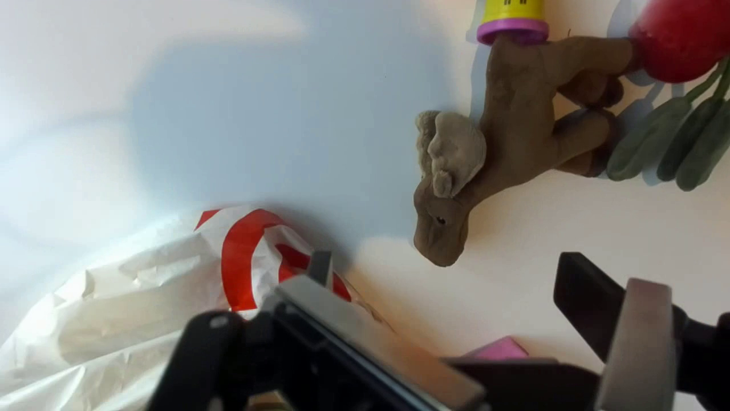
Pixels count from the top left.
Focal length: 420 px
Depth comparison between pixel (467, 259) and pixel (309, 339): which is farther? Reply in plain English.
It would be pixel (467, 259).
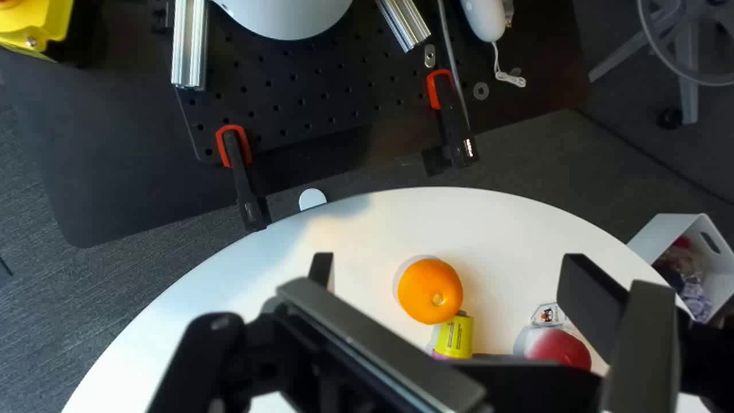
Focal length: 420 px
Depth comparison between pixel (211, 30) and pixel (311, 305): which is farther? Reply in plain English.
It would be pixel (211, 30).
